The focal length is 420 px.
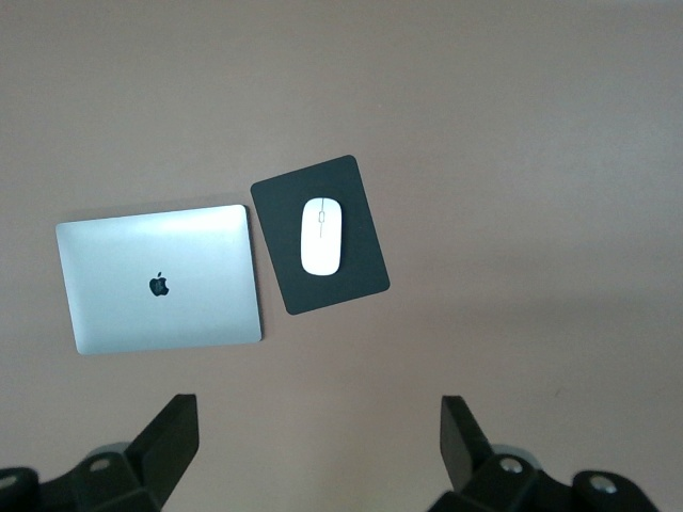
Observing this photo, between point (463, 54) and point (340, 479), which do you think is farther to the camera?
point (340, 479)

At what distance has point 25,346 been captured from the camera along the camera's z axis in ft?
2.191

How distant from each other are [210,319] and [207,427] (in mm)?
183

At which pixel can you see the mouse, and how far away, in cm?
(321, 236), 59.9 cm

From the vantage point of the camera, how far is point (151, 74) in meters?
0.608

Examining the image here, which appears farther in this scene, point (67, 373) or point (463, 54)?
point (67, 373)

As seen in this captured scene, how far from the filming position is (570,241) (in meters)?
0.603

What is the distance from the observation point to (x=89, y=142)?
2.048 ft

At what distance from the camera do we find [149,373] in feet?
2.171

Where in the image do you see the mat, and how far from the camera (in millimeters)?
(352, 287), 628 millimeters

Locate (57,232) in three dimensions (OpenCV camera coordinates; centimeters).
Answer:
(-44.7, -4.4, 63.6)

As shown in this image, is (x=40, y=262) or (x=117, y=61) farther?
(x=40, y=262)

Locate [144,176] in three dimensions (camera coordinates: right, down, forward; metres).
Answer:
(-0.305, -0.128, 0.626)

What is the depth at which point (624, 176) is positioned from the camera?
0.589 meters

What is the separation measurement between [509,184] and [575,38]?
21.7cm

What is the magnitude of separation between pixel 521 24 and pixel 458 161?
0.206m

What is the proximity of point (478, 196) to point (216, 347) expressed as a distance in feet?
1.516

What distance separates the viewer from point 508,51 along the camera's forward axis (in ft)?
1.897

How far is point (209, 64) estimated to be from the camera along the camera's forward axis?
23.69 inches
